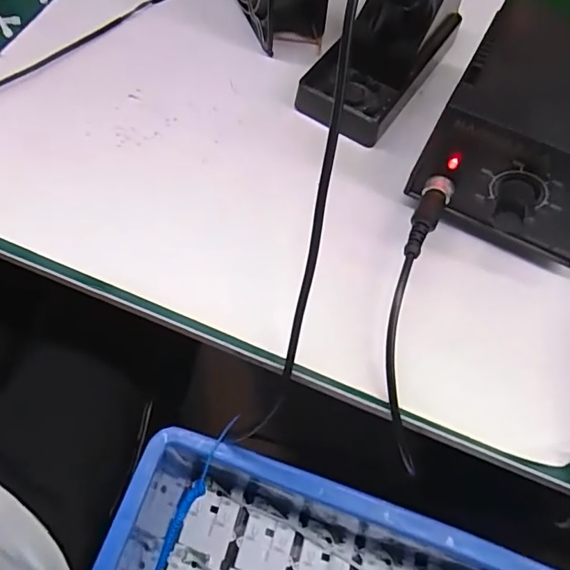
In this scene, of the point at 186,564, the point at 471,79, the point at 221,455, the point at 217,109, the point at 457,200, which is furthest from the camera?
the point at 186,564

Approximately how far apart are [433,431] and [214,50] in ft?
1.082

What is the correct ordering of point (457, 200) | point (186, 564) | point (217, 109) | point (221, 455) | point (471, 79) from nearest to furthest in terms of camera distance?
point (471, 79) < point (457, 200) < point (217, 109) < point (221, 455) < point (186, 564)

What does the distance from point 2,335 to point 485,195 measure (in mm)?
452

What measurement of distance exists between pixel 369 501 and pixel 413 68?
34.7cm

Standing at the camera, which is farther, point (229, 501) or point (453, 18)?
point (229, 501)

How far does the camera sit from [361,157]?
0.358m

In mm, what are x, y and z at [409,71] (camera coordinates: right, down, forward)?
(94, -164, 363)

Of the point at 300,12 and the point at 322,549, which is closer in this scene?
the point at 300,12

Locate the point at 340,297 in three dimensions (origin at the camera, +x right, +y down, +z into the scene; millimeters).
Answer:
(38, 6, 346)

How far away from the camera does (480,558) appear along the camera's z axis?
0.413m

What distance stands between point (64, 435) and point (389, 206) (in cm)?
36.8

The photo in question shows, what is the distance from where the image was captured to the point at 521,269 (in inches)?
12.86

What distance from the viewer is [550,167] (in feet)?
0.882

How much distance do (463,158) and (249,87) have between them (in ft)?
0.593

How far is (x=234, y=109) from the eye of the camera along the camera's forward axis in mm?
373

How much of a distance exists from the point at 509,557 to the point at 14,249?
1.430 ft

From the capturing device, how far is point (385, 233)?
33.8 cm

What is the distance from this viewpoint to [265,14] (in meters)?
0.372

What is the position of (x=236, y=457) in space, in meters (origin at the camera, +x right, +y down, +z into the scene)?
(-0.043, 0.146, 0.435)

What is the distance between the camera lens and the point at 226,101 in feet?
1.227

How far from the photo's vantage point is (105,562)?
0.408m

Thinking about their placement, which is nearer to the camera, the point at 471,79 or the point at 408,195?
the point at 471,79
